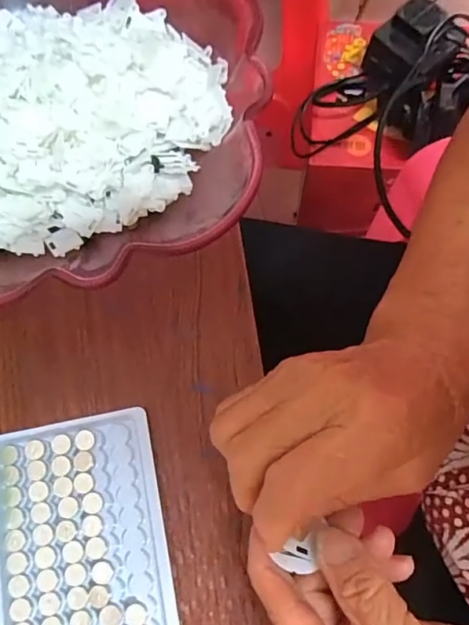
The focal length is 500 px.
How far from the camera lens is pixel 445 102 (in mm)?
489

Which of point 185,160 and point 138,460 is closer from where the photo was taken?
point 138,460

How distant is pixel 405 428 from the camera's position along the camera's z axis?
7.16 inches

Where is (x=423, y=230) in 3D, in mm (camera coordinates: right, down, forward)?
(97, -41, 268)

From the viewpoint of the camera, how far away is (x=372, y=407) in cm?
18.2

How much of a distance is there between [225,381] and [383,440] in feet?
0.44

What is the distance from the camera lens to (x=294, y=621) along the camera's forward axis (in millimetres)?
200

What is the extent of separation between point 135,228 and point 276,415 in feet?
0.58

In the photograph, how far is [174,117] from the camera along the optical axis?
1.059 ft

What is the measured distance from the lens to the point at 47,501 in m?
0.27

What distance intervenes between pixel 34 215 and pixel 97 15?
14.7 centimetres

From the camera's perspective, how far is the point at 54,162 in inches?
12.34

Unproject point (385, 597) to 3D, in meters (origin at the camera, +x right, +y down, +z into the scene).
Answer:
(0.060, 0.114, 0.195)

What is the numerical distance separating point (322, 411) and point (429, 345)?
64 millimetres

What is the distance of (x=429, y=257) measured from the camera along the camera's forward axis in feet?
0.83

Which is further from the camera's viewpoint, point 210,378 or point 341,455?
point 210,378

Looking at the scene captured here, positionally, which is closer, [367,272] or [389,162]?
[367,272]

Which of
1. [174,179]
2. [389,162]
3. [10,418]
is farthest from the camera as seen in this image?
[389,162]

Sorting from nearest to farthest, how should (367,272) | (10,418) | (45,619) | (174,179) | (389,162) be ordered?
(45,619) → (10,418) → (174,179) → (367,272) → (389,162)

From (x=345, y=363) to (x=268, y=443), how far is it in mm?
44

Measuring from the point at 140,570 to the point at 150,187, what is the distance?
225 millimetres

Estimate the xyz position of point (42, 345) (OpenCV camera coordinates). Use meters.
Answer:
(-0.120, 0.021, 0.309)

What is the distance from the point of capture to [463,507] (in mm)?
309
